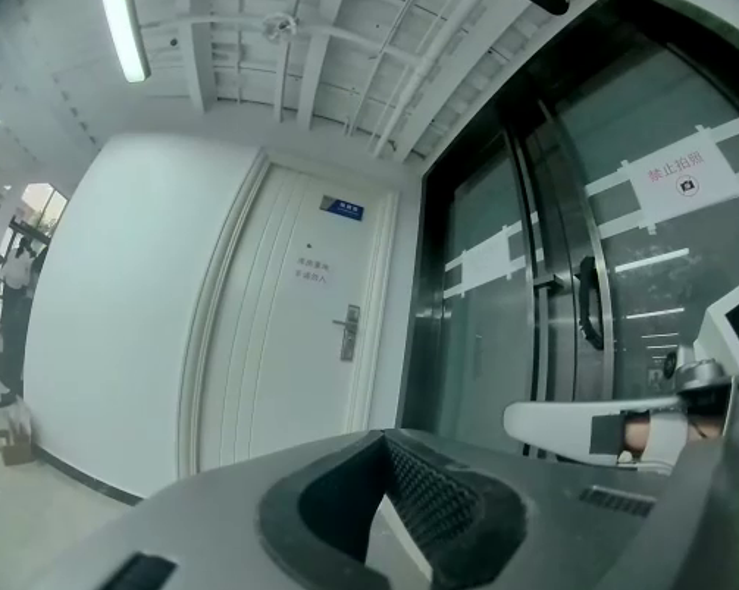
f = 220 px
I need the actual distance from the point at (478, 172) to the long vertical handle at pixel (589, 301), not the on-screen one.
Options: 65.7 cm | 207.1 cm | 116.7 cm | 37.0 cm
Answer: 116.7 cm
Estimate depth: the point at (288, 272).
Options: 553.8 cm | 267.7 cm | 129.4 cm | 62.5 cm
Answer: 129.4 cm
At what distance from the camera does the long vertical handle at pixel (589, 301) appear?
Options: 20.0 cm | 4.3 cm | 9.2 cm | 43.4 cm
Answer: 43.4 cm
Depth to the point at (478, 172), please.
Options: 60.6 cm | 126.8 cm | 265.6 cm
Answer: 126.8 cm
Give me the range from the camera to the point at (275, 144).
Options: 53.1 cm | 87.6 cm | 144.6 cm | 238.5 cm
Answer: 144.6 cm
What's the camera depth reading for the point at (188, 388)?
Options: 93.2 cm | 173.8 cm
Answer: 93.2 cm
How far away does the point at (260, 395) sit from the point where this was shot?
Options: 107.3 cm | 200.2 cm
Answer: 107.3 cm
Nearer to camera: the point at (514, 373), or the point at (406, 162)?
Options: the point at (406, 162) | the point at (514, 373)
Answer: the point at (514, 373)
